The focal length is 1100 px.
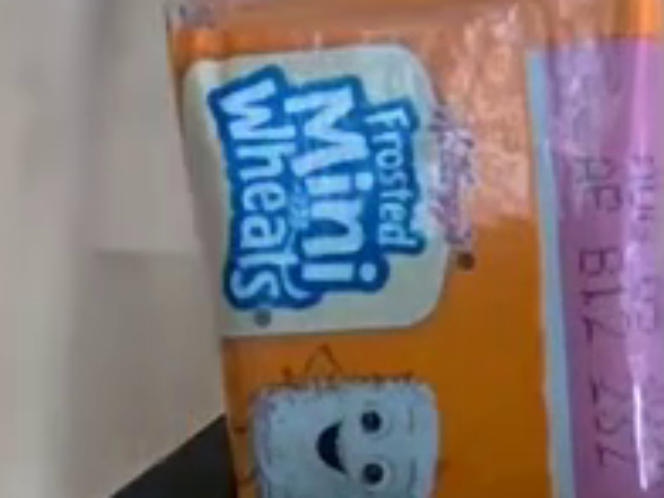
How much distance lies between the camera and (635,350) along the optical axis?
8.3cm

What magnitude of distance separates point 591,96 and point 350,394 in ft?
0.095

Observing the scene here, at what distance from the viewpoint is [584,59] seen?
8.3 cm

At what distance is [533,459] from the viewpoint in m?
0.083

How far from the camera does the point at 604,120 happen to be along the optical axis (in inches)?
3.26

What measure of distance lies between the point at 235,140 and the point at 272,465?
2.5cm

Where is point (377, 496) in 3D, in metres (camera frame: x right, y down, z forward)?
(0.004, 0.019, 0.083)

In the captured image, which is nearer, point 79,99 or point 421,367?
point 421,367

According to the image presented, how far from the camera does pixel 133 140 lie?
385 millimetres

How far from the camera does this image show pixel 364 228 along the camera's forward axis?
0.274ft

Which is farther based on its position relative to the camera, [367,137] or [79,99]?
[79,99]

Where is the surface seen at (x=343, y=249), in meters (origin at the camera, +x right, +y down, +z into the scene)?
(0.001, 0.000, 0.084)

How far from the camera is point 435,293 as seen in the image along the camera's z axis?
8.3 cm

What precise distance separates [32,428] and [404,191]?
309mm

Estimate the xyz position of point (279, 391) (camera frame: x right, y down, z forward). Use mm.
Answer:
(-4, 11, 84)

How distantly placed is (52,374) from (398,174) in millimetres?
307

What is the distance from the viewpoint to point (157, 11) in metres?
0.392

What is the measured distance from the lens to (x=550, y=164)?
0.272 ft

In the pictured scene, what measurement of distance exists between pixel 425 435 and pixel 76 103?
32.2 centimetres
